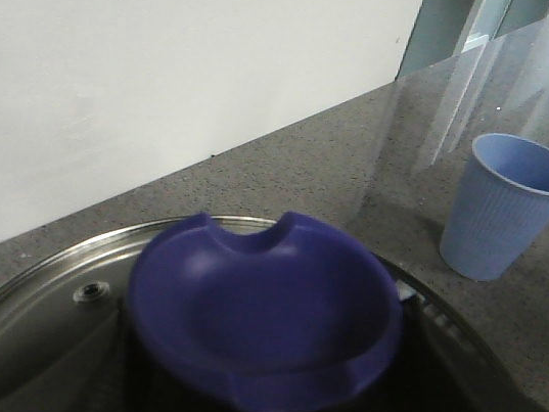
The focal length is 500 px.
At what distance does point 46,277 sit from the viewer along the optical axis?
16.6 cm

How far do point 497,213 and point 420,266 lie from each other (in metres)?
0.080

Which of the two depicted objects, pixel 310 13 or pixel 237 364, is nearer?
pixel 237 364

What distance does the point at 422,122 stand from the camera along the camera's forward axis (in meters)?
0.625

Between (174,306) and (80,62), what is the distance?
0.858 feet

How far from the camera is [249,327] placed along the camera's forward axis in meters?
0.111

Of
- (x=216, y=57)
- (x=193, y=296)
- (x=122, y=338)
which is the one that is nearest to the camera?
(x=122, y=338)

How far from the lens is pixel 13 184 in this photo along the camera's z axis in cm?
33.8

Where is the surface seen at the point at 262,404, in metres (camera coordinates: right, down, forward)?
(-0.002, 0.035, 0.089)

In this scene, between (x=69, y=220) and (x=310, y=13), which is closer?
(x=69, y=220)

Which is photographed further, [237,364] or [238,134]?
[238,134]

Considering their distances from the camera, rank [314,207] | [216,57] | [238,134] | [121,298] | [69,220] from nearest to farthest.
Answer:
[121,298] → [69,220] → [216,57] → [314,207] → [238,134]

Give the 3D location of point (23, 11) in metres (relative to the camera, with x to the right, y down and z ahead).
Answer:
(-0.143, -0.110, 0.286)

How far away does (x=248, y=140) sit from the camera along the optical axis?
52.8 centimetres

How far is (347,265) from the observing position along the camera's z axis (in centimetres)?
12.2

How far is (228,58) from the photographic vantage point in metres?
0.435

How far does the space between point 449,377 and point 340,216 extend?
0.382m

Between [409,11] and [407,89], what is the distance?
0.101m

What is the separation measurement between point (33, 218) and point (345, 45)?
37.3cm

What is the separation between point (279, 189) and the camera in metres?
0.473

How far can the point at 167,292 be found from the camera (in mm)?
111

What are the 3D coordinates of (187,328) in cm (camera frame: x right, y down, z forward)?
(-1.8, 2.6, 10.7)

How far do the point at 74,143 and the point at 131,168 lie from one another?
63 mm
